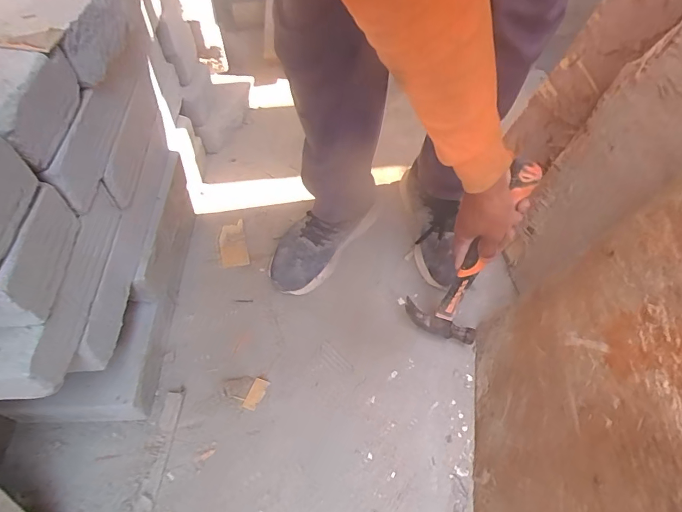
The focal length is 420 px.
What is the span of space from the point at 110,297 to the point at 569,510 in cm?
60.2

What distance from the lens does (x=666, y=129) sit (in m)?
0.538

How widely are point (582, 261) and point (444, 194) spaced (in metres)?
0.290

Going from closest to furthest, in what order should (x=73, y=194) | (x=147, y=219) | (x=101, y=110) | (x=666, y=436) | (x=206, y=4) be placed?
(x=666, y=436), (x=73, y=194), (x=101, y=110), (x=147, y=219), (x=206, y=4)

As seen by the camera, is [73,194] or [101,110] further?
[101,110]

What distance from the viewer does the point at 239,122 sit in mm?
1032

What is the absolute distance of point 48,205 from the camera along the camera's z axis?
44.5 cm

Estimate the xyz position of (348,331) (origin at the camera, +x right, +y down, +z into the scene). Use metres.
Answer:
(0.012, 0.134, 0.746)

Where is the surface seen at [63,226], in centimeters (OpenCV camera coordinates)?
(-31.2, -3.3, 47.5)

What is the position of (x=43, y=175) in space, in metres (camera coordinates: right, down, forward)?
(-0.317, -0.086, 0.449)

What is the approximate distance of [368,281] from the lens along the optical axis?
2.661 feet

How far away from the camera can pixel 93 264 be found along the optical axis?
0.539 metres

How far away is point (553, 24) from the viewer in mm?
505

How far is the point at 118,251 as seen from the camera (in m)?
0.596

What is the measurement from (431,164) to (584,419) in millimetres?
473

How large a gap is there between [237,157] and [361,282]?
1.446 feet

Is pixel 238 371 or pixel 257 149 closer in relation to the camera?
pixel 238 371

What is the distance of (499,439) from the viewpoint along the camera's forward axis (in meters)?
0.583

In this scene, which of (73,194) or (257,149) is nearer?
(73,194)

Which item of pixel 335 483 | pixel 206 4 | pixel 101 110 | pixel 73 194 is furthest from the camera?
pixel 206 4

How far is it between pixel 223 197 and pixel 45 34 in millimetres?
555

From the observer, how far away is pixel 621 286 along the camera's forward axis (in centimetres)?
47.0

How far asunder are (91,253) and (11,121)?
182 millimetres
